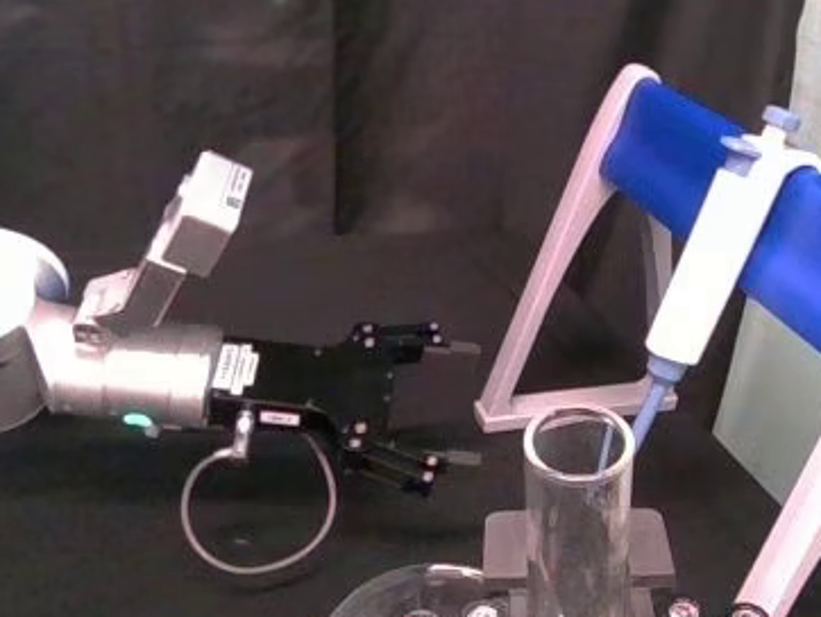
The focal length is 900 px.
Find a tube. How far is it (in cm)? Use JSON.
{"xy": [577, 500], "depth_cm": 13.1}
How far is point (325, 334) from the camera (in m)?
0.769
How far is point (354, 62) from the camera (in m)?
0.870
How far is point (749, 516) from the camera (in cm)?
61.1
